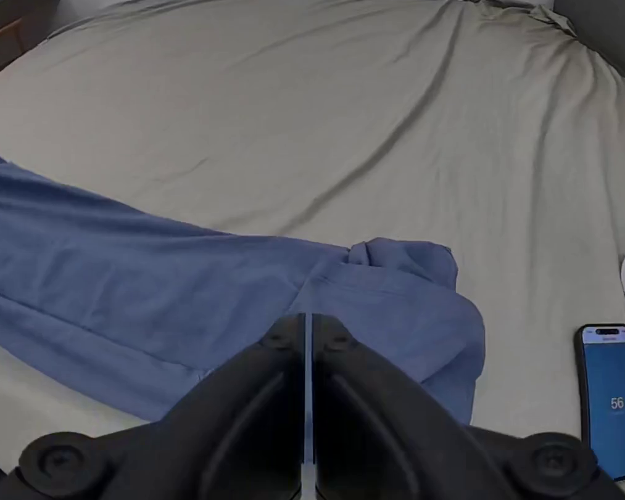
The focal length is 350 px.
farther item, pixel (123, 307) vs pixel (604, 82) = pixel (604, 82)
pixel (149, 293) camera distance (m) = 0.281
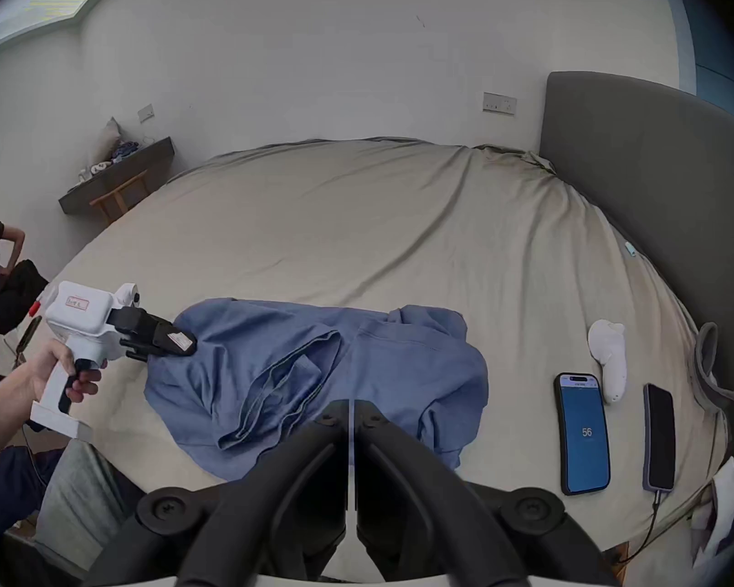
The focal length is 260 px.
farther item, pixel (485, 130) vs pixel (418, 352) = pixel (485, 130)
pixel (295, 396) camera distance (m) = 0.238
